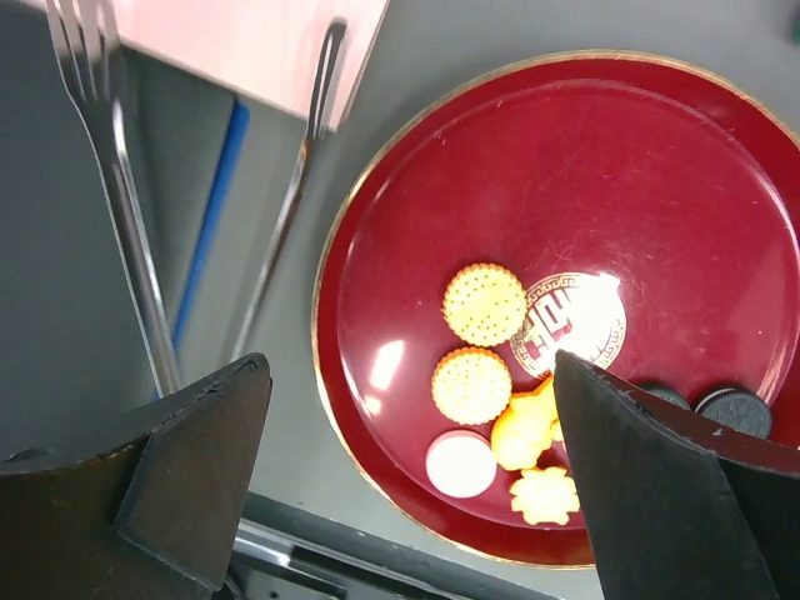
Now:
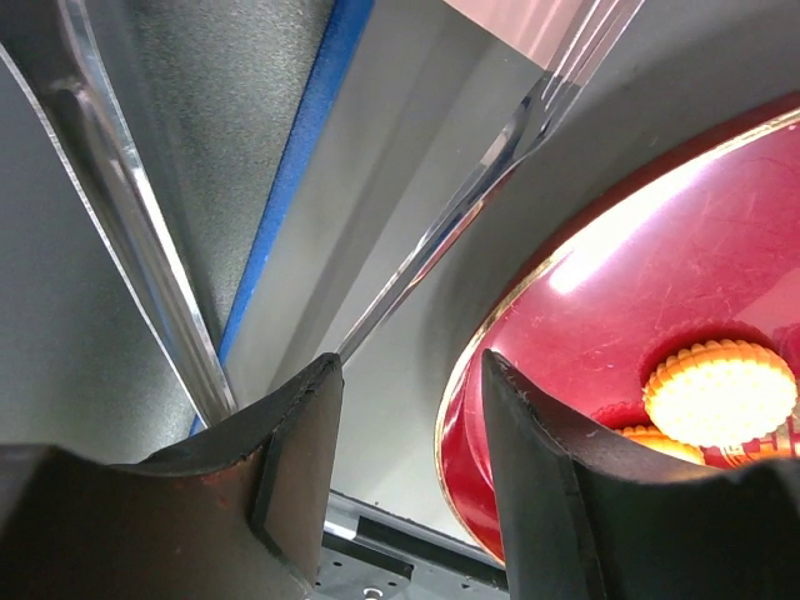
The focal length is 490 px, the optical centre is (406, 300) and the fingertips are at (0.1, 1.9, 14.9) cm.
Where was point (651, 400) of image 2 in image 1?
[446, 313]
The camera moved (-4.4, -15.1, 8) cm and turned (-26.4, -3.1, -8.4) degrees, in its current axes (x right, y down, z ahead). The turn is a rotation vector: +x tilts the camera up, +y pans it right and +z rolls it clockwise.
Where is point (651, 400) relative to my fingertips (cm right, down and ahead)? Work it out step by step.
Match in image 1: (446, 313)
Lens distortion: small
Without the rotation = (446, 313) rotated by (26.4, 3.1, 8.4) degrees = (494, 82)
Disparity in y = 82 - 400 = -318 px
Pixels from centre = 82 - 300 = -218 px
Depth = (focal length * move down - pixels from centre * move ahead) / disparity = (490 * (-15.1) - (-218) * 8) / (-318) = (-7399 - (-1744)) / (-318) = -5655 / (-318) = 17.8 cm
Right of the camera = (x - centre x) * depth / focal length = (651 - 406) * 17.8 / 490 = 8.9 cm
Down from the camera = (y - centre y) * depth / focal length = (400 - 300) * 17.8 / 490 = 3.6 cm
From the fingertips = (right, down, depth) - fingertips = (8.9, 3.6, 17.8) - (0.1, 1.9, 14.9) = (8.8, 1.7, 2.9) cm
Would closing now pinch that exact spot? no
